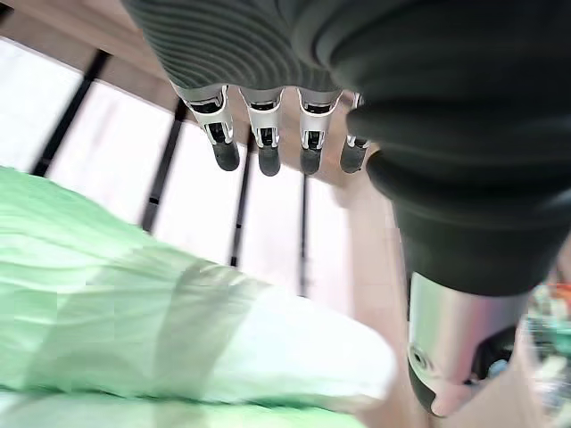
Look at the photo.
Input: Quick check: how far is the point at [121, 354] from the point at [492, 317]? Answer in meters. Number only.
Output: 0.135
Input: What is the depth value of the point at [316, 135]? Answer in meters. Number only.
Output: 0.166
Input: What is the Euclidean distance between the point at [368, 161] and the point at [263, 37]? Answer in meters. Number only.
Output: 0.041
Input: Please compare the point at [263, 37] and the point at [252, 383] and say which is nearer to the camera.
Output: point at [263, 37]
